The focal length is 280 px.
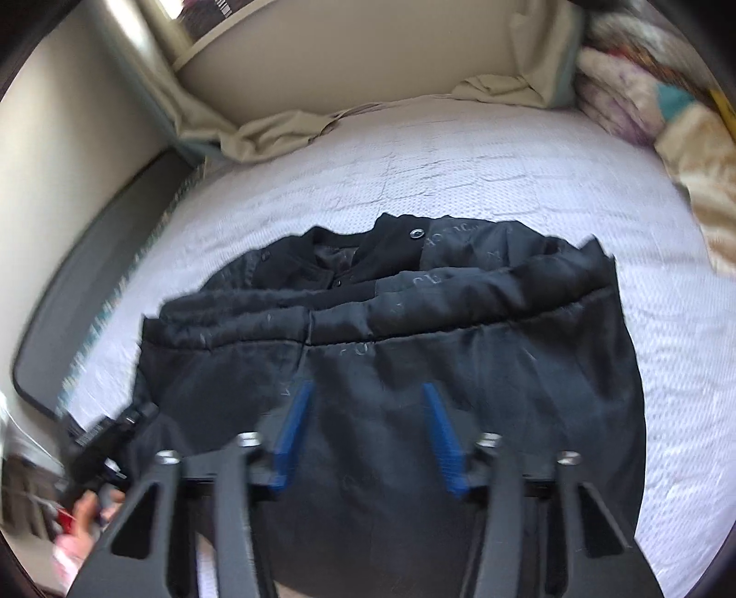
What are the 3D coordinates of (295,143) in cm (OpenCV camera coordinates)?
(-18.1, -45.7, 64.8)

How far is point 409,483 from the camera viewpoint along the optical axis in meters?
0.150

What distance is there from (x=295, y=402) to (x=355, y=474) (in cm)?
10.2

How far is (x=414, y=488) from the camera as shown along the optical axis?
0.479 feet

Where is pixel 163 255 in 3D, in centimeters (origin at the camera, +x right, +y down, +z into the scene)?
(-54.3, -15.9, 62.5)

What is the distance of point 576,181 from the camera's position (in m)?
0.267

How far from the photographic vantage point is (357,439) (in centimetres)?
17.5

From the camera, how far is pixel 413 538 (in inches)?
4.81

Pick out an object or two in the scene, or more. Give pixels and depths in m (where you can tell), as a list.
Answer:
- large black padded jacket [391, 368]
- white quilted mattress [460, 175]: 0.355 m

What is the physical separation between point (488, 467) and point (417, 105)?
32.20 inches

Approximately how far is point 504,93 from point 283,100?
649 mm

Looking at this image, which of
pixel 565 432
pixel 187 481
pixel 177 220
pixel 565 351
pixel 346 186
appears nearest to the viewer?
pixel 187 481

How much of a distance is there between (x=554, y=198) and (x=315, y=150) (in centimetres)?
54.9

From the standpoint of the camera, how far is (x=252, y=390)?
213mm

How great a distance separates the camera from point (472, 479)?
6.4 cm

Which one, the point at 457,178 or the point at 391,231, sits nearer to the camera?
the point at 391,231

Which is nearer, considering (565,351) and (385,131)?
(565,351)

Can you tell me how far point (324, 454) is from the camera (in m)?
0.179
